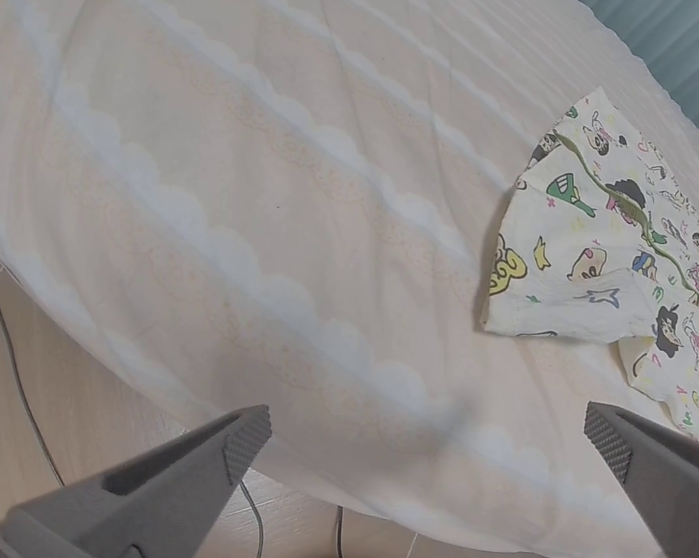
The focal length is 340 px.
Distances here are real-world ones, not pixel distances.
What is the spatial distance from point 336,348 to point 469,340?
63 mm

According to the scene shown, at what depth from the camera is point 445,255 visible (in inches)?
6.43

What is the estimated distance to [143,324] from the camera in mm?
126

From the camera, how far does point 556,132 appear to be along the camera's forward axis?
259 mm

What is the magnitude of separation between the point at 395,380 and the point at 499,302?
6.7 centimetres

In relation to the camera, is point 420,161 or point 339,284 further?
point 420,161

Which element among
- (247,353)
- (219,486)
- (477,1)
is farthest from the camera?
(477,1)

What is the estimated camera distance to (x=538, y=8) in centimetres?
45.6

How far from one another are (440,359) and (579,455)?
0.355 feet

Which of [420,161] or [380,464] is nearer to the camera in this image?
[380,464]

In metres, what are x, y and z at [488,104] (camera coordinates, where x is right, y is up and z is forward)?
(0.110, 0.144, 0.238)

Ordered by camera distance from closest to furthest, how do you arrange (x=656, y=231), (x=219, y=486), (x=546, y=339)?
(x=219, y=486) → (x=546, y=339) → (x=656, y=231)

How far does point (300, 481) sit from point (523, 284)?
5.70 inches

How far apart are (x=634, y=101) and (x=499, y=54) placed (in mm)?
465

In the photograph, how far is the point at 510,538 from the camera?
0.145 meters

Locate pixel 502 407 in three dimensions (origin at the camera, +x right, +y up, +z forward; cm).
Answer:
(7.1, -6.4, 14.7)

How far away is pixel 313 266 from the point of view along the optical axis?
0.465 feet

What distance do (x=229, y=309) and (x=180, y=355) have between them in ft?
0.086

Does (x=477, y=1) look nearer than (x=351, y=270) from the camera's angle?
No

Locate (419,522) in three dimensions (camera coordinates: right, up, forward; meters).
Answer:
(0.027, -0.114, 0.137)

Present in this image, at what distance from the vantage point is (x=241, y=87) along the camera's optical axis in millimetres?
161

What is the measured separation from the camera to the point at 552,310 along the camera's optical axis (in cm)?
16.3

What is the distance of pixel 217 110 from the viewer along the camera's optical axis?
0.495 ft
